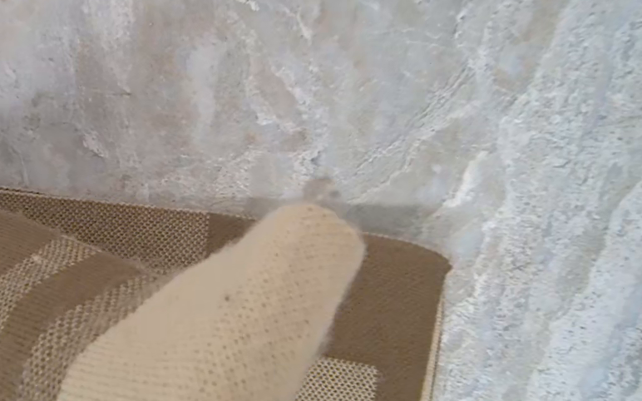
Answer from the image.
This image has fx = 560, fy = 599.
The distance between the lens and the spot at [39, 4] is 255 millimetres.
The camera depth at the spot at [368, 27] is 271 millimetres.
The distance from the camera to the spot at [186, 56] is 262 millimetres.
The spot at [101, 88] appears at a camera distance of 258 millimetres.
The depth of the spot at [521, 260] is 279 millimetres.
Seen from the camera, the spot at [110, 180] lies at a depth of 259 millimetres.
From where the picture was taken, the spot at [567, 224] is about 280 millimetres away.
